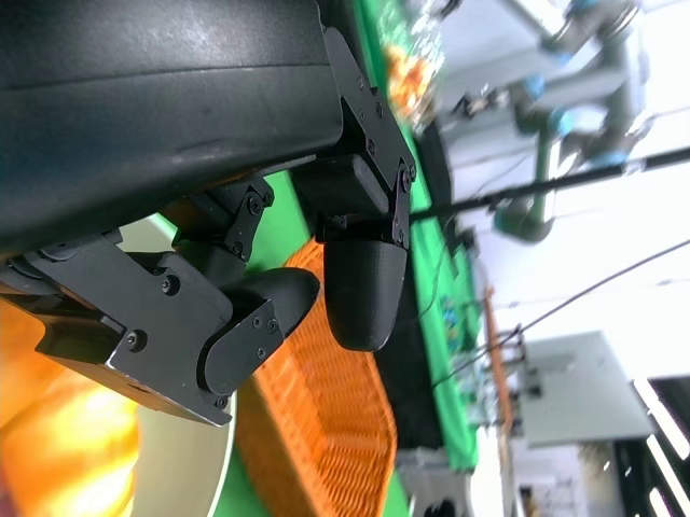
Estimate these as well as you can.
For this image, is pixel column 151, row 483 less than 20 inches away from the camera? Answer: yes
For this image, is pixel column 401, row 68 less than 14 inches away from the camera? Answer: no
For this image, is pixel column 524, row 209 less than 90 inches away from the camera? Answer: yes
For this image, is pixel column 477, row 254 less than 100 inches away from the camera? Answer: yes
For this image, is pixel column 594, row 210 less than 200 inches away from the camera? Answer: yes
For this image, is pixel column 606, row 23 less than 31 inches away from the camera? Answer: no
